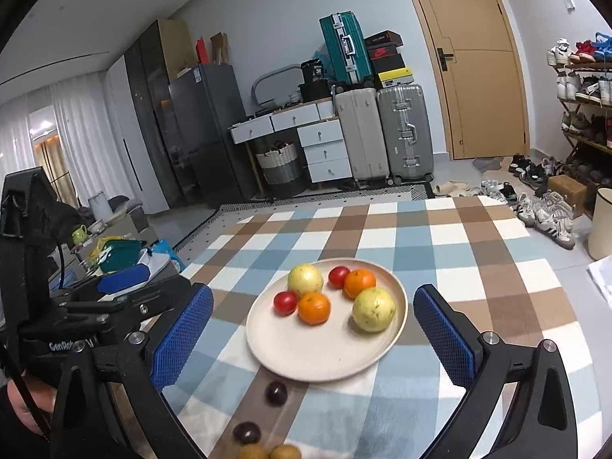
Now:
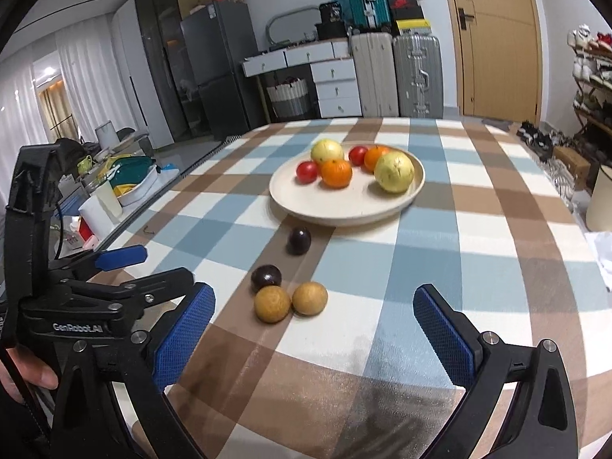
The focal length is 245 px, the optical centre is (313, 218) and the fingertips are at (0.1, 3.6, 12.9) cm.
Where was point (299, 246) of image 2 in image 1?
[276, 399]
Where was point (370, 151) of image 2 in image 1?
[351, 276]
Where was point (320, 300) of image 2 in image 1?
out of view
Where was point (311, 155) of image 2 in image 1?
[288, 283]
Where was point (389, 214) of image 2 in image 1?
[367, 365]
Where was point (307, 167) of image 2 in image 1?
[285, 299]
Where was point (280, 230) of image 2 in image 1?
[260, 374]
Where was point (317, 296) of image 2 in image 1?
[290, 458]
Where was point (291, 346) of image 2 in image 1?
out of view
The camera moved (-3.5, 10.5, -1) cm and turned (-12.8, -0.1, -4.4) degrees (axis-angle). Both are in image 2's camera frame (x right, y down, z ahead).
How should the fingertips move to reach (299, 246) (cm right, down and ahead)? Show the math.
In image 1: (276, 399)
Lens distortion: too large to triangulate
Estimated depth ≈ 23.7 cm
Right of the camera = (x - centre x) · depth / focal length = (299 - 313) · 23.7 / 245 = -1.4 cm
Down from the camera = (y - centre y) · depth / focal length = (246 - 218) · 23.7 / 245 = 2.7 cm
From the fingertips = (right, down, depth) - fingertips = (-1.4, 2.7, 23.7) - (0.1, 3.6, 12.9) = (-1.5, -0.9, 10.8) cm
Between the fingers? no
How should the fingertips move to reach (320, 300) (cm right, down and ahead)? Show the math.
In image 1: out of view, so can't triangulate
Estimated depth ≈ 17.7 cm
Right of the camera ≈ 0.5 cm
Down from the camera ≈ 6.1 cm
From the fingertips = (right, down, depth) - fingertips = (0.5, 6.1, 17.7) - (0.1, 3.6, 12.9) = (0.4, 2.5, 4.8) cm
Between the fingers? no
